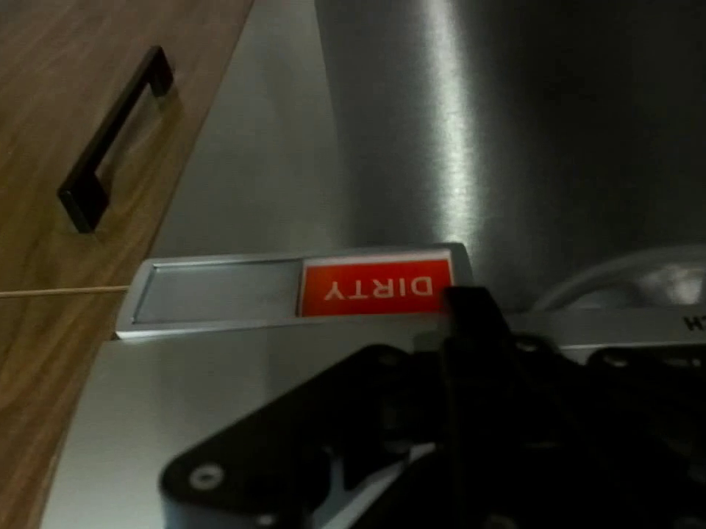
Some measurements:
Give the depth of the point at 448,40 relative to the camera. Round it.
Answer:
46 cm
If I'm looking through this camera, how far away is the point at 530,350? Round it.
Answer:
12 cm
Can you measure the point at 530,350 to the point at 236,506? Round it.
Answer:
7 cm
